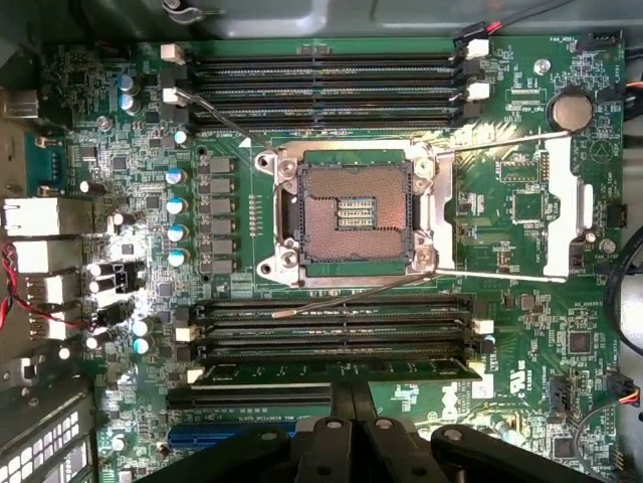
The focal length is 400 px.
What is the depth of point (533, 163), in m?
0.208
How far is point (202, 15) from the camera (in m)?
0.185
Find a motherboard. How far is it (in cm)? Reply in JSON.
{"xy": [244, 252], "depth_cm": 20.9}
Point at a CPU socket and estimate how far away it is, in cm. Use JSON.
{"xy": [354, 211], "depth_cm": 20.8}
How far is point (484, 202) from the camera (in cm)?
20.9
